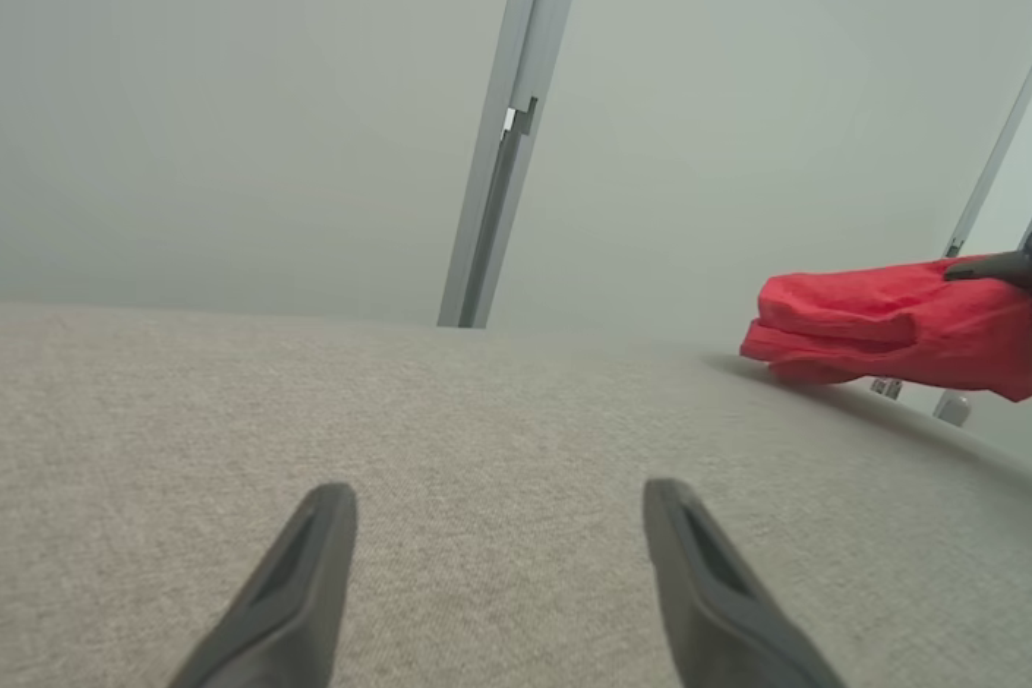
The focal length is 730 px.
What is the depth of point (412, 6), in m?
0.59
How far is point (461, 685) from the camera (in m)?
0.13
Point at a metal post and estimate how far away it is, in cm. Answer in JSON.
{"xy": [495, 155], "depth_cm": 70.8}
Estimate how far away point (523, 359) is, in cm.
31.7
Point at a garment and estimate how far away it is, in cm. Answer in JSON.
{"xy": [892, 333], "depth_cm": 38.9}
